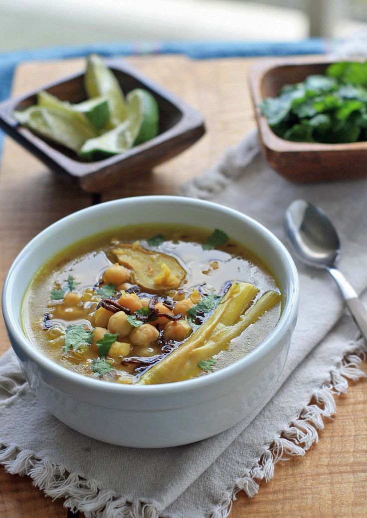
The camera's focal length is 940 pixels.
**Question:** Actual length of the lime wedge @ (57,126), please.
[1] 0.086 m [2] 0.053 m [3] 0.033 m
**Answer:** [2]

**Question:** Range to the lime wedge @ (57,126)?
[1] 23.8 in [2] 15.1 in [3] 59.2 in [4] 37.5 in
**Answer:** [1]

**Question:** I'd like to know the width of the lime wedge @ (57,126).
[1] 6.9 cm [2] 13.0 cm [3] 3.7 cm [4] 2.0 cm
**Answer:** [4]

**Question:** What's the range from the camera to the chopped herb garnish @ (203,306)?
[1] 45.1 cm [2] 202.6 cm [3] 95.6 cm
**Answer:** [1]

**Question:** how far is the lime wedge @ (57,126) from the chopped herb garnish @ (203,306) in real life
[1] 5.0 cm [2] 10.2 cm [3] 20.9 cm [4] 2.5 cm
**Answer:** [3]

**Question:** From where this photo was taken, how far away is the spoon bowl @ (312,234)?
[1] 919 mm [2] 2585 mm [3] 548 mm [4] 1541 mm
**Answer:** [3]

